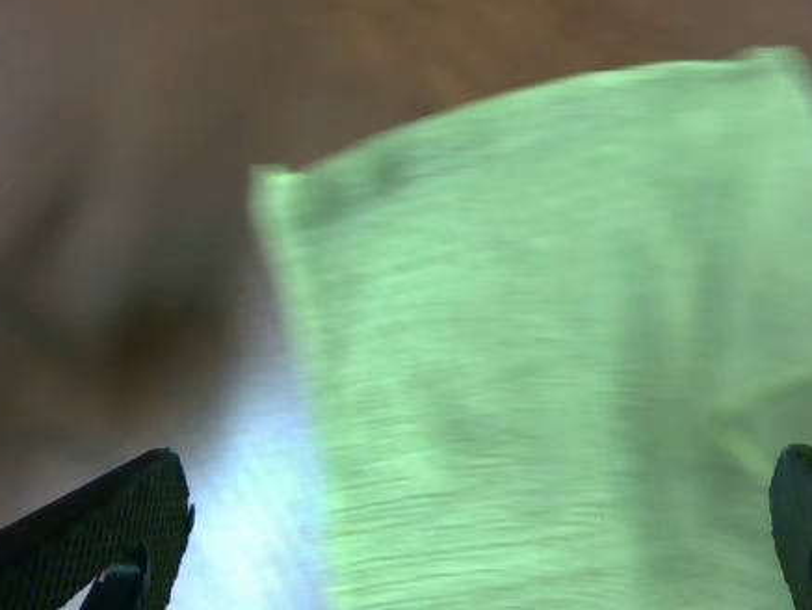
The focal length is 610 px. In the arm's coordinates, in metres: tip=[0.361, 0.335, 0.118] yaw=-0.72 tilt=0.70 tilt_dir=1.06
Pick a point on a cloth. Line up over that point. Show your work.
Cloth: at (610, 302)
Going straight down, the gripper lands at: (533, 456)
Error right in the image ~ 0.030 m
Error up in the image ~ 0.054 m
Image right, in the arm's axes = (cos(yaw), sin(yaw)) = (cos(-0.72), sin(-0.72)) = (0.752, -0.659)
Image up, in the arm's axes = (-sin(yaw), cos(yaw)) = (0.659, 0.752)
Move = error right * image right + error up * image up = 0.030 * (0.752, -0.659) + 0.054 * (0.659, 0.752) = (0.058, 0.021) m
Goal = tip + move = (0.361, 0.335) + (0.058, 0.021) = (0.419, 0.356) m
Distance to move = sqrt(0.058**2 + 0.021**2) = 0.062 m
Lined up before the move (within 0.02 m)? 0.062 >= 0.02, so no
